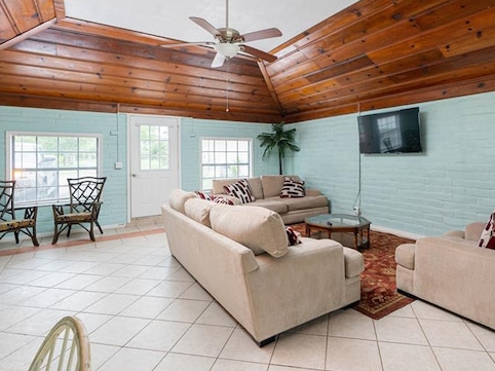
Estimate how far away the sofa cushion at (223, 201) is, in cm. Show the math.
Edge pixels: (212, 200), (234, 203)
True size ≈ 27.6 cm
Apparent size = √((234 − 212)² + (203 − 200)²) = 22 px
Focal length ≈ 310 px
Distance from the camera = focal length × true size ÷ apparent size = 310 × 27.6 ÷ 22 = 388.9 cm
